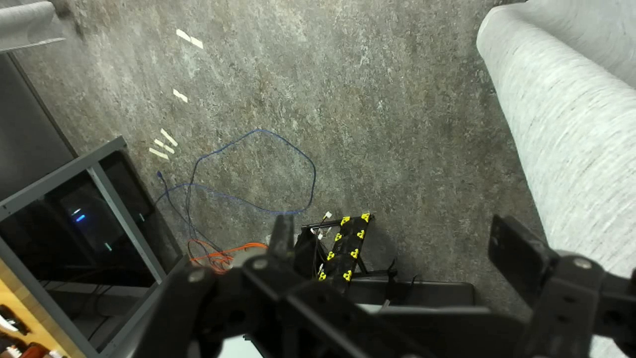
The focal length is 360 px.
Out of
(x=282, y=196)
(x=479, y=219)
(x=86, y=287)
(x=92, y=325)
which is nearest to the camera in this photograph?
(x=479, y=219)

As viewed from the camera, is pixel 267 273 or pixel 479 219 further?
pixel 479 219

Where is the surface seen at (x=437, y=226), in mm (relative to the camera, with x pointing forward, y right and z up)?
(1605, 518, -205)

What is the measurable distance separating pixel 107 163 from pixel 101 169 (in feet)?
0.268

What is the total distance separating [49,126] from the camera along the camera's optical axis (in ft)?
6.913

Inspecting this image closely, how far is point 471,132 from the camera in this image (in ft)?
4.406

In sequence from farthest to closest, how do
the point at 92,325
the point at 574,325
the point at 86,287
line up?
1. the point at 86,287
2. the point at 92,325
3. the point at 574,325

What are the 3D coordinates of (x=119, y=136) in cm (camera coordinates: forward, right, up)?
(198.0, -108.7, 23.3)

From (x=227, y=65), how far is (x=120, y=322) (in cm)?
150.0

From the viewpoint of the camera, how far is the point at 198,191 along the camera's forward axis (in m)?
2.006

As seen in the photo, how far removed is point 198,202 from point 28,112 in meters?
1.097

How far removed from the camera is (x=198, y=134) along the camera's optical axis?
1790mm

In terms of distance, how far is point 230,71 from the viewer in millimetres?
1545

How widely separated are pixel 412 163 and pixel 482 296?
76.9 cm

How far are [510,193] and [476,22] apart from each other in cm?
65.5

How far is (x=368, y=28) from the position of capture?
1.271 m

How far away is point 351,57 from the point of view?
4.425ft

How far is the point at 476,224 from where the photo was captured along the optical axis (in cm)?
153.9

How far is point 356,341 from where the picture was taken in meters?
0.074

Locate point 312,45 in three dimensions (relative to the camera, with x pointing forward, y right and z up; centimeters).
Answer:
(137.0, -2.5, 50.5)

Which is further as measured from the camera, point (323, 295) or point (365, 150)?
point (365, 150)

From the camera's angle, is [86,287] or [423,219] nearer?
[423,219]

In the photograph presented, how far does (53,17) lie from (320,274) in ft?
5.456
